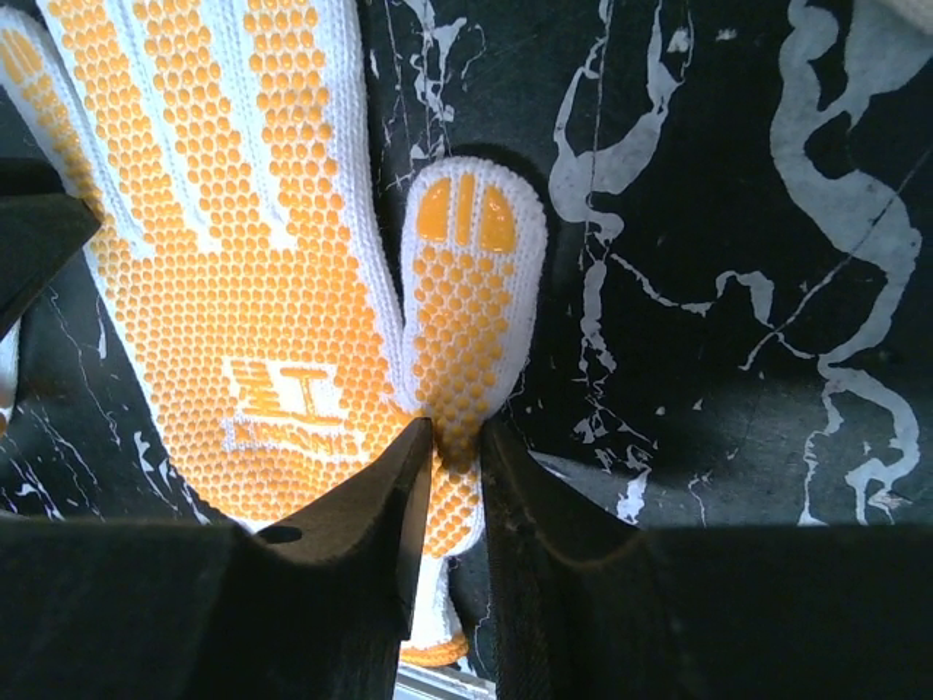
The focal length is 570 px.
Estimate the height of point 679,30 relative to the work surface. 0.0 inches
